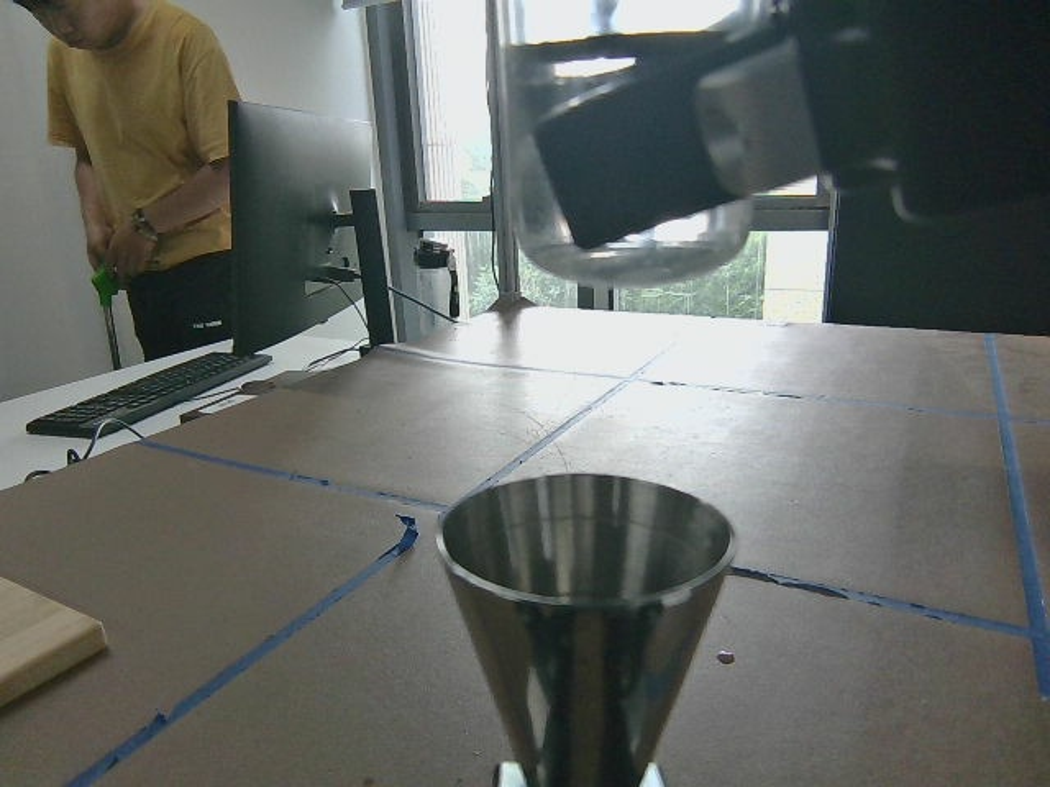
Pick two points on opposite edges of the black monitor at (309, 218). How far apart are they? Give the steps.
Real size ≈ 30.8 cm
Opposite edges: (307, 113), (312, 325)
Apparent size = √((312 - 307)² + (325 - 113)²) = 212 px
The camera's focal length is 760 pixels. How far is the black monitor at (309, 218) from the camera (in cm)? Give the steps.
Depth = focal length · real size / apparent size = 760 · 30.8 / 212 = 110.4 cm
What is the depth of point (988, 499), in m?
0.597
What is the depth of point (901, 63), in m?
0.081
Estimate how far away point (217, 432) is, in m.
0.819
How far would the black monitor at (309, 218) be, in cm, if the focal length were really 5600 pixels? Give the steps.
Depth = focal length · real size / apparent size = 5600 · 30.8 / 212 = 813.6 cm
